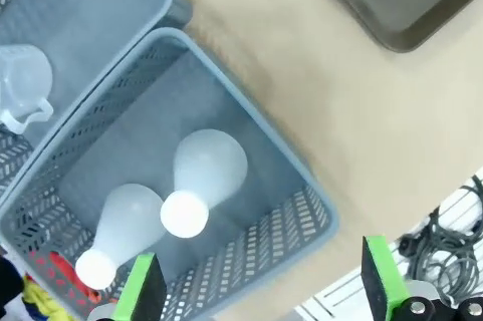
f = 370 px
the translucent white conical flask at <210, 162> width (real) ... 61 mm
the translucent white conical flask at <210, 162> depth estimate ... 357 mm
